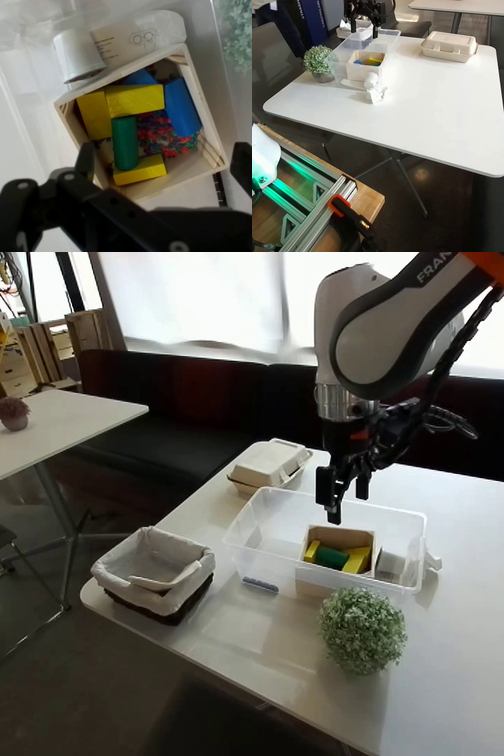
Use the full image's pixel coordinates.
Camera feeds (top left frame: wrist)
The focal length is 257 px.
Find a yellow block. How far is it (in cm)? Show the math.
Position in the image: (145, 172)
Opposite edges: (113, 176), (164, 164)
Apparent span = sqrt((164 - 113)^2 + (176 - 164)^2) = 52 px
Physical span ≈ 6.0 cm
Depth = focal length * physical span / apparent span = 257 * 6.0 / 52 = 29.7 cm
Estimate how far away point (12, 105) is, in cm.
30.7
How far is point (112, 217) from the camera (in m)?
0.084
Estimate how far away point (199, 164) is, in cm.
28.2
